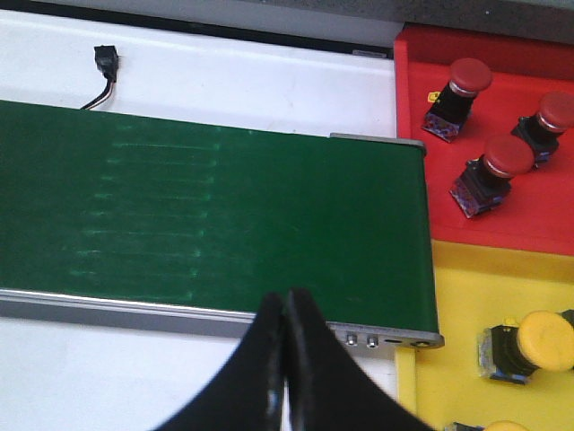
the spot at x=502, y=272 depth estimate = 0.38 meters
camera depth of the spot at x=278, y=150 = 0.34 meters
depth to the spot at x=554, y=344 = 0.28 meters
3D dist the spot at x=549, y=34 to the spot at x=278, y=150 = 0.31 meters
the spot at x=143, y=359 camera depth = 0.33 meters
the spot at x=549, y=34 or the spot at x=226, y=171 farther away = the spot at x=549, y=34
